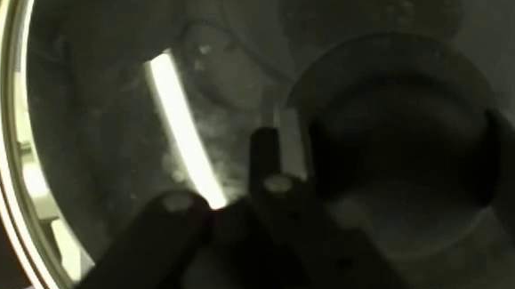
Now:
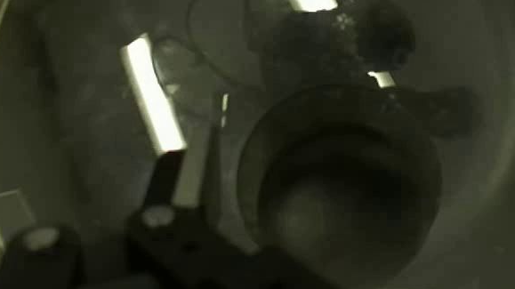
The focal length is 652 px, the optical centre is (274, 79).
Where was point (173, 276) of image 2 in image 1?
on the gripper
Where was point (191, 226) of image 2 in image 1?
on the gripper
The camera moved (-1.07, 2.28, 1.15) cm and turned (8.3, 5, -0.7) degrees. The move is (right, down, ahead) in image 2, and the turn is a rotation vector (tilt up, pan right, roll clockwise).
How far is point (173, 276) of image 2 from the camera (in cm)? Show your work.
Same point in image 1: it moves with the camera, so can't triangulate
Estimated depth ≈ 10.2 cm
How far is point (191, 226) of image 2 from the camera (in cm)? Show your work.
Same point in image 1: it moves with the camera, so can't triangulate
Estimated depth ≈ 11.3 cm
